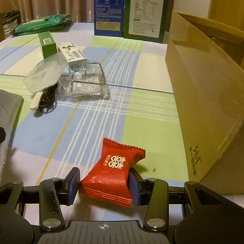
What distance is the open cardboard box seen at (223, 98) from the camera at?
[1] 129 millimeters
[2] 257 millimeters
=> 1
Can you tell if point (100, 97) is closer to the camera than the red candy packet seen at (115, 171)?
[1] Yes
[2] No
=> 2
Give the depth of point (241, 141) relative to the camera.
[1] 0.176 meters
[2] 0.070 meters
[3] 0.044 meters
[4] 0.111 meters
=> 4
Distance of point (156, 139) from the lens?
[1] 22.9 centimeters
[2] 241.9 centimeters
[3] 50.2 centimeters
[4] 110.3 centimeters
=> 1
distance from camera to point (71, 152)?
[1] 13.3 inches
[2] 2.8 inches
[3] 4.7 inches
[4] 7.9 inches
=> 4
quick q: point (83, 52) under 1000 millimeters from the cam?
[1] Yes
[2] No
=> 1
